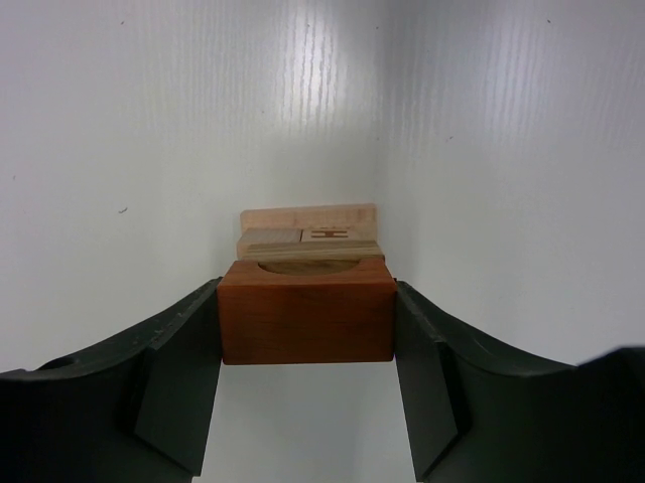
Input: Depth-wise, the point at (286, 357) or the point at (352, 53): which comes first?
Output: Pretty sure it's the point at (286, 357).
Input: At what distance from the camera does the point at (417, 183) appear? Measure in meters.
Output: The camera is 0.225 meters from the point at (417, 183).
Input: Say the depth of the point at (25, 151). Measure in meters.
Output: Close to 0.217 meters.
Input: Please tell me whether the point at (391, 127) or the point at (167, 396) is farther from the camera.
Output: I'd go with the point at (391, 127).
Input: How far back from the lens is the point at (376, 187)? Measure in meters.
Output: Maybe 0.225 meters.
Input: The point at (352, 53) is how far from the point at (391, 127)? Measure in meters.
Output: Just about 0.044 meters.
Input: How much is the distance from the point at (376, 187) to the point at (167, 396)? Measure in meters.
Output: Around 0.163 meters.
